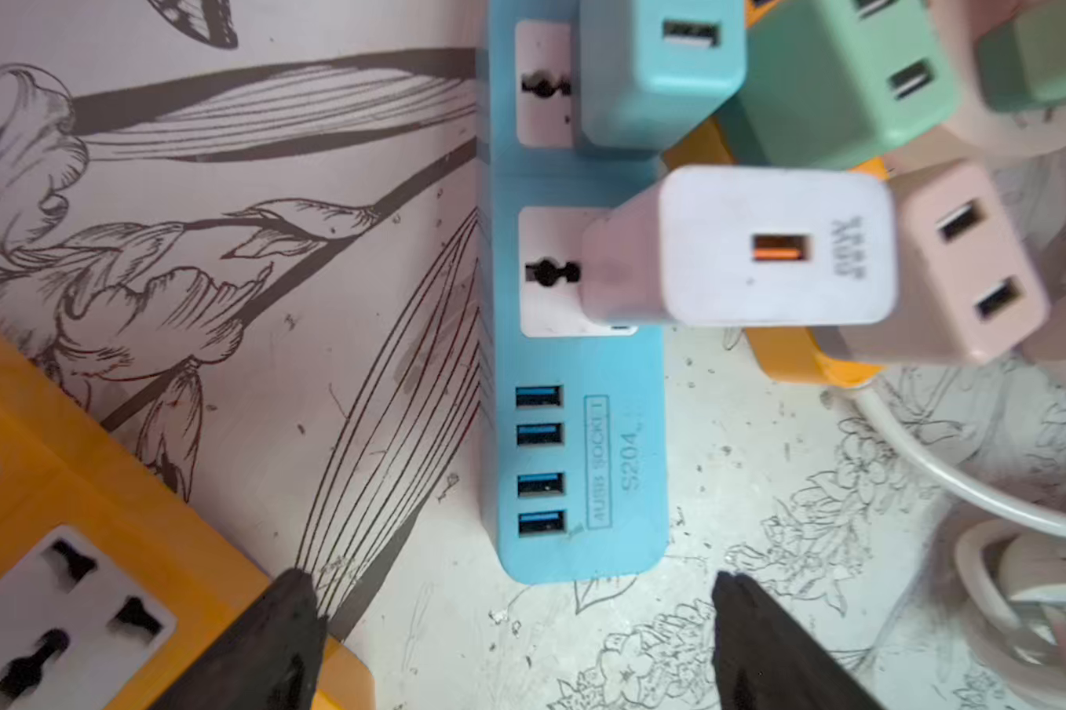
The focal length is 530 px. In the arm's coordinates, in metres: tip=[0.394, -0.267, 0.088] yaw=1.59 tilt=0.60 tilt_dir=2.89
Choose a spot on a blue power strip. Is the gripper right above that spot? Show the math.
Blue power strip: at (573, 447)
Going straight down, the gripper lands at: (491, 526)
Error right in the picture ≈ 0.022 m
Error up in the picture ≈ 0.018 m
Picture right, in the arm's axes = (cos(yaw), sin(yaw)) = (cos(1.59), sin(1.59)) = (-0.019, 1.000)
Picture up, in the arm's axes = (-sin(yaw), cos(yaw)) = (-1.000, -0.019)
Move = error right × picture right + error up × picture up = 0.022 × (-0.019, 1.000) + 0.018 × (-1.000, -0.019) = (-0.018, 0.022) m
Target = tip + move = (0.394, -0.267) + (-0.018, 0.022) = (0.376, -0.245) m
Distance to move = √((-0.018)² + 0.022²) = 0.028 m
Lined up (within 0.02 m)? 0.028 ≥ 0.02, so no
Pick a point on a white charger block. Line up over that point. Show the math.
White charger block: at (741, 245)
Going straight down, the gripper lands at: (491, 526)
Error right in the picture ≈ 0.043 m
Error up in the picture ≈ 0.061 m
Picture right, in the arm's axes = (cos(yaw), sin(yaw)) = (cos(1.59), sin(1.59)) = (-0.019, 1.000)
Picture up, in the arm's axes = (-sin(yaw), cos(yaw)) = (-1.000, -0.019)
Move = error right × picture right + error up × picture up = 0.043 × (-0.019, 1.000) + 0.061 × (-1.000, -0.019) = (-0.062, 0.042) m
Target = tip + move = (0.394, -0.267) + (-0.062, 0.042) = (0.332, -0.225) m
Distance to move = √((-0.062)² + 0.042²) = 0.075 m
Lined up to begin with (within 0.02 m)? 0.075 ≥ 0.02, so no
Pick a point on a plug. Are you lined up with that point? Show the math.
Plug: at (971, 304)
Going straight down, the gripper lands at: (491, 526)
Error right in the picture ≈ 0.102 m
Error up in the picture ≈ 0.051 m
Picture right, in the arm's axes = (cos(yaw), sin(yaw)) = (cos(1.59), sin(1.59)) = (-0.019, 1.000)
Picture up, in the arm's axes = (-sin(yaw), cos(yaw)) = (-1.000, -0.019)
Move = error right × picture right + error up × picture up = 0.102 × (-0.019, 1.000) + 0.051 × (-1.000, -0.019) = (-0.053, 0.101) m
Target = tip + move = (0.394, -0.267) + (-0.053, 0.101) = (0.341, -0.166) m
Distance to move = √((-0.053)² + 0.101²) = 0.114 m
Lined up (within 0.02 m)? 0.114 ≥ 0.02, so no
